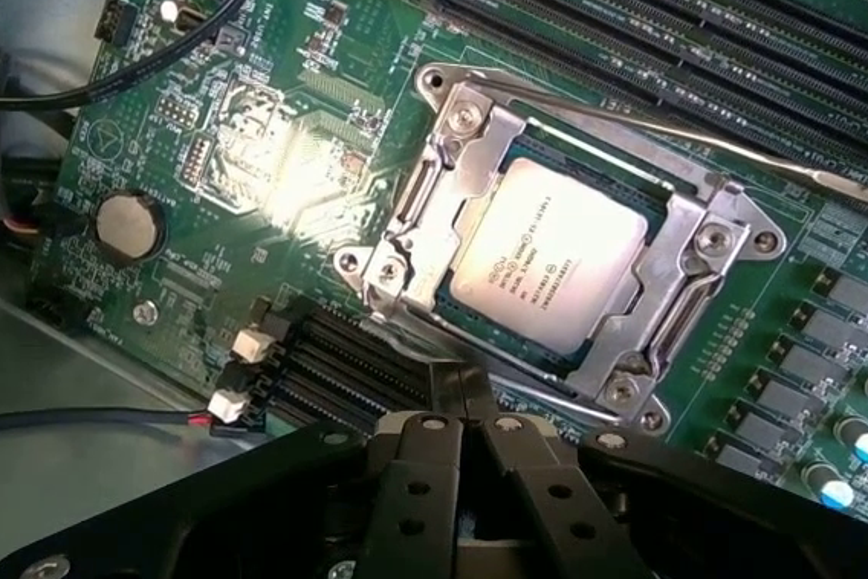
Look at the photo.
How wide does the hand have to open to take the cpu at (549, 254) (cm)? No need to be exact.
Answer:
4 centimeters
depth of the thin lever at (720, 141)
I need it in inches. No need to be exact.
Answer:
6 inches
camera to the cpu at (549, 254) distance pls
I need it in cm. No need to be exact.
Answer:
15 centimeters
